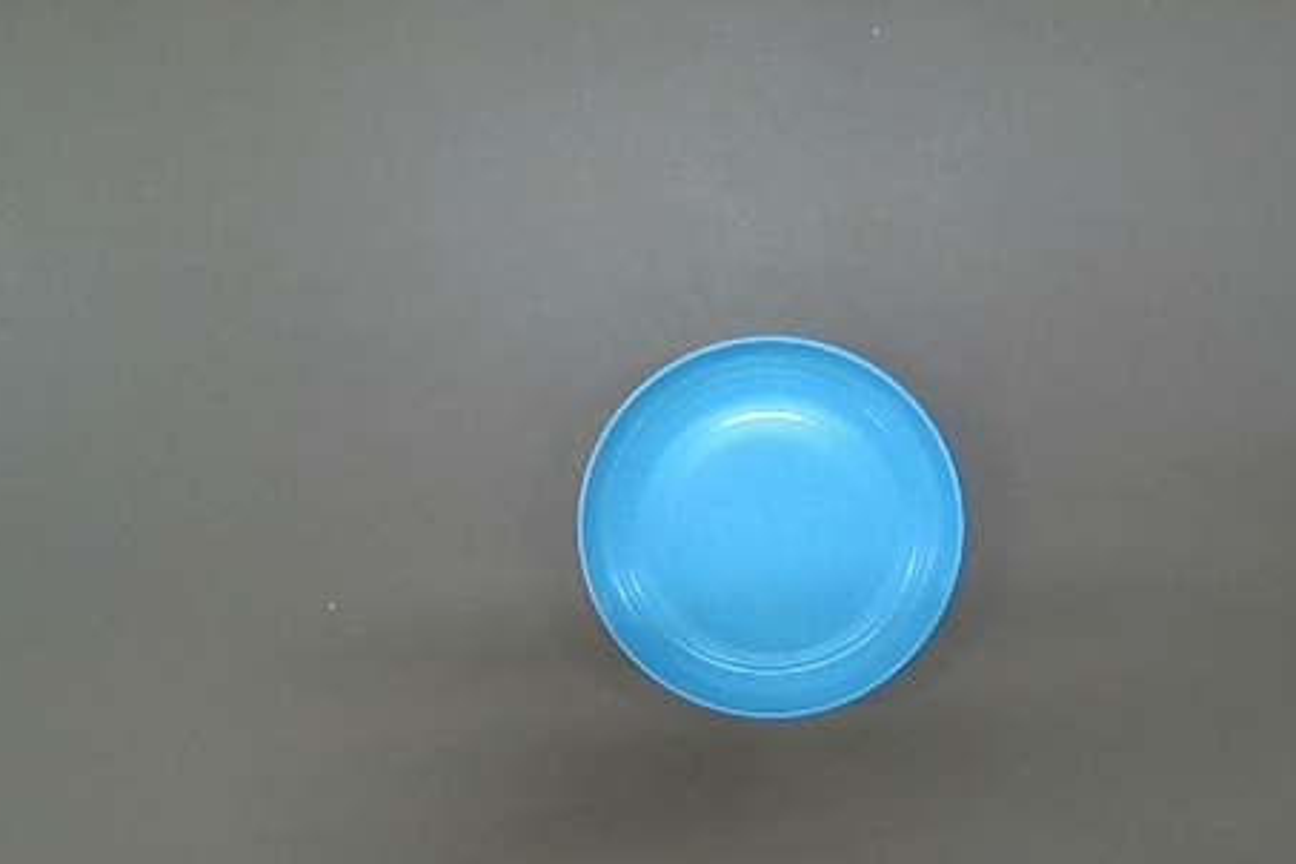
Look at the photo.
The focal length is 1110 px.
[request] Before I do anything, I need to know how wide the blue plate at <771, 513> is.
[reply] 19.7 centimetres
